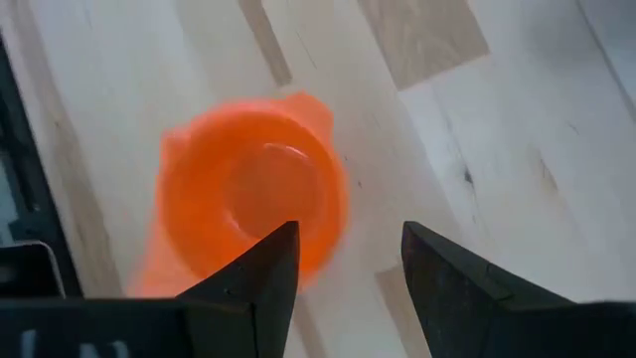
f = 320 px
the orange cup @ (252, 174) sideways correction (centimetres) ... 4.2 to the left
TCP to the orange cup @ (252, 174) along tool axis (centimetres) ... 4.1
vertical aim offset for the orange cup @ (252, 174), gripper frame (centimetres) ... 0.8 up
